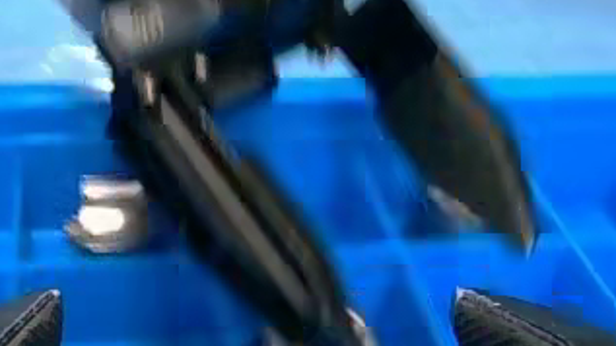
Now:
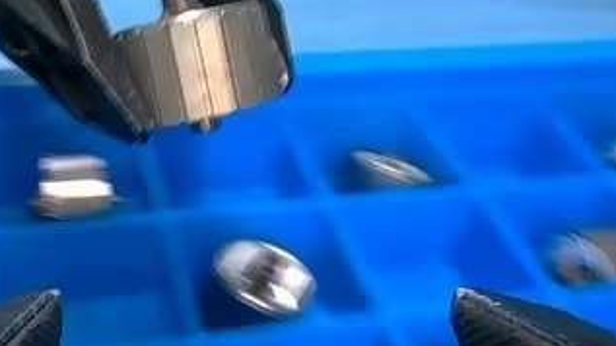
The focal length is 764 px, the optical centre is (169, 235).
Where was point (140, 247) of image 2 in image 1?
[183, 290]
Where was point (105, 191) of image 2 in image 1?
[146, 223]
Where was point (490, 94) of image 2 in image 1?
[588, 131]
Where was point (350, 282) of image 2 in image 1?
out of view
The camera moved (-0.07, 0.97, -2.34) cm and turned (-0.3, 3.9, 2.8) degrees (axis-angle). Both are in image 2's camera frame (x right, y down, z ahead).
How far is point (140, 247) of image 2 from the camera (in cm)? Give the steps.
Same point in image 1: (183, 290)
Lens distortion: small
With the camera's turn undone = (183, 290) rotated by (0.3, -3.9, -2.8) degrees = (134, 287)
Shift in y = 287 - 247 = 40 px
Pixels from centre = 287 - 235 = 52 px
Depth = (focal length * move down - pixels from centre * move ahead) / shift = (764 * 0.97 - 52 * (-2.34)) / 40 = (741.08 - (-121.68)) / 40 = 862.76 / 40 = 21.6 cm
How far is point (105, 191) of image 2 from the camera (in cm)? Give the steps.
Same point in image 1: (146, 223)
Lens distortion: small
With the camera's turn undone = (146, 223) rotated by (0.3, -3.9, -2.8) degrees = (93, 221)
Shift in y = 221 - 191 = 30 px
Pixels from centre = 221 - 235 = -14 px
Depth = (focal length * move down - pixels from centre * move ahead) / shift = (764 * 0.97 - (-14) * (-2.34)) / 30 = (741.08 - 32.76) / 30 = 708.32 / 30 = 23.6 cm
